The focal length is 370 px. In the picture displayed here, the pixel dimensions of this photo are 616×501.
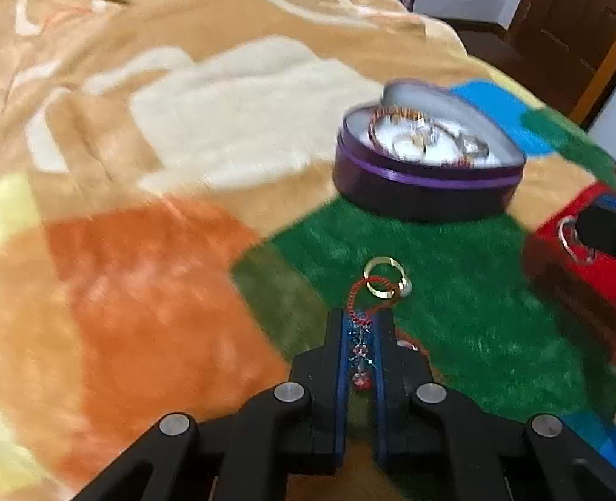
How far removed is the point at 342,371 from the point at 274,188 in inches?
4.78

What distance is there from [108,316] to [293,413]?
0.07 m

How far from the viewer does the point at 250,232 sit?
0.570ft

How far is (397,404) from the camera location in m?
0.08

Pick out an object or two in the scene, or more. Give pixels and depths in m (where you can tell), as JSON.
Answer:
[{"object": "red cord bracelet", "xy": [361, 342]}, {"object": "silver ring", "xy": [570, 237]}, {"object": "blanket", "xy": [119, 151], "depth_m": 0.202}]

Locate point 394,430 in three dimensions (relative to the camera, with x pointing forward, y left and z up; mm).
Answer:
(71, -17, -39)

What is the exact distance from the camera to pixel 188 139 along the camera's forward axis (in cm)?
21.4

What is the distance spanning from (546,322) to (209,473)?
15.6 centimetres

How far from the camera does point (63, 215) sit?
5.53 inches

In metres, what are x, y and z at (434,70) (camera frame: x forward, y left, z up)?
(0.284, -0.107, 0.157)

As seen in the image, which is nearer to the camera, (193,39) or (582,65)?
(193,39)

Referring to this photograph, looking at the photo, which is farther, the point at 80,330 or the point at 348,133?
the point at 348,133

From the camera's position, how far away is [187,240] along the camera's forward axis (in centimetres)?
16.3

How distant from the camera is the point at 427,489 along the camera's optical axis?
103 mm

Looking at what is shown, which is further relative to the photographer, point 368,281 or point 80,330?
point 368,281

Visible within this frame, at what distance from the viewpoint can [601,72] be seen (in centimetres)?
77.8

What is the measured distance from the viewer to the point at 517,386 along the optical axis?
129 millimetres

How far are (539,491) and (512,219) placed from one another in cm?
17.0
